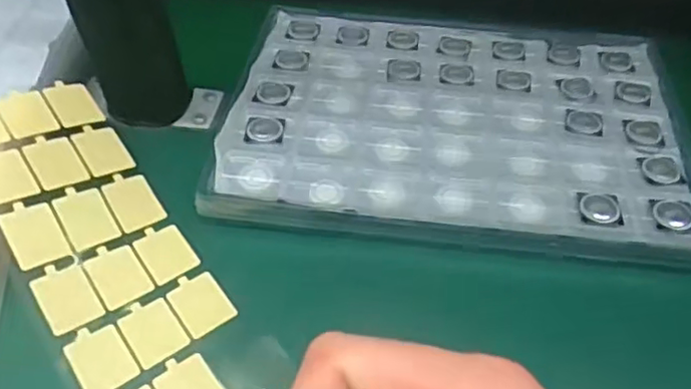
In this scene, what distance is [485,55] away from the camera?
0.496 metres

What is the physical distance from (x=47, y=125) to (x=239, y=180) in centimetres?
12.4

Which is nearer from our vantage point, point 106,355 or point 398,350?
point 398,350

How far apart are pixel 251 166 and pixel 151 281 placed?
9.3 cm

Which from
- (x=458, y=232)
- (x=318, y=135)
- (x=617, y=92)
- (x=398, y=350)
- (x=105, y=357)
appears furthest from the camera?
(x=617, y=92)

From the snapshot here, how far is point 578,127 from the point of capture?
43.4 centimetres

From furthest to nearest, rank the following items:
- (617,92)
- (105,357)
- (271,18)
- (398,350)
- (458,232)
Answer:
1. (271,18)
2. (617,92)
3. (458,232)
4. (105,357)
5. (398,350)

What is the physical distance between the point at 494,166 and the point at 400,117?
0.249 ft

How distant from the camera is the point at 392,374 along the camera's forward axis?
0.141 meters

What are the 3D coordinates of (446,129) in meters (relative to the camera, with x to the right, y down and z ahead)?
(0.070, -0.045, 0.431)

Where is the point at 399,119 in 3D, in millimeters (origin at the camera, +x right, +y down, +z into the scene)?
(38, -52, 436)

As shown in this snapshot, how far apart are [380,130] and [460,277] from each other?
0.380ft

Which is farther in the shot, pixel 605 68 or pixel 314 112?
pixel 605 68

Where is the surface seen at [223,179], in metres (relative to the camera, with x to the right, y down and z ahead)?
(-0.076, -0.009, 0.393)

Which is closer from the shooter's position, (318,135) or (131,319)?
(131,319)

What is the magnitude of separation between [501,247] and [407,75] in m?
0.166

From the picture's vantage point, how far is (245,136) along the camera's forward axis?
42.0 cm

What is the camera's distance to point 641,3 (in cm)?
113.1

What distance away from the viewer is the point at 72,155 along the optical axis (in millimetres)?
391

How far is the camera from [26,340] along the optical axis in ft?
1.079

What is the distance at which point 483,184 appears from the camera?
395 millimetres

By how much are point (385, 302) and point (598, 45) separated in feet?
0.949

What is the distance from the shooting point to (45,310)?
337 mm
